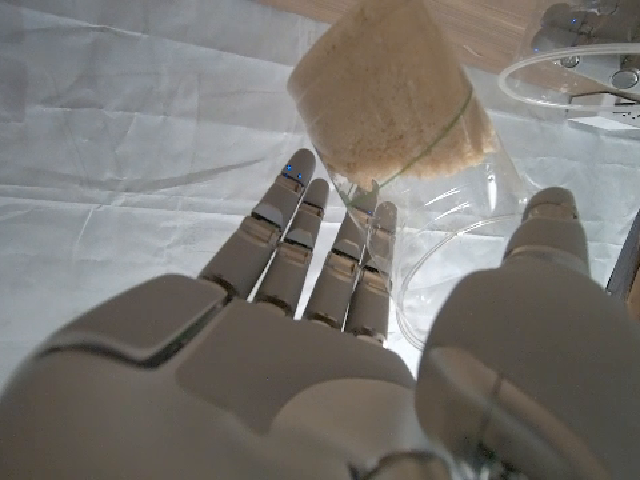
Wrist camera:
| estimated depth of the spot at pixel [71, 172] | 50.8 cm |
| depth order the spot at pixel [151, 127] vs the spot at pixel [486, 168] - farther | The spot at pixel [151, 127] |
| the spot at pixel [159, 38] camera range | 48.5 cm |
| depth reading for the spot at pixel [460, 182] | 10.4 cm |
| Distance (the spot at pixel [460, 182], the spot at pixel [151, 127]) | 54.2 cm |
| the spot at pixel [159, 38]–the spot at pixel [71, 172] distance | 24.3 cm |
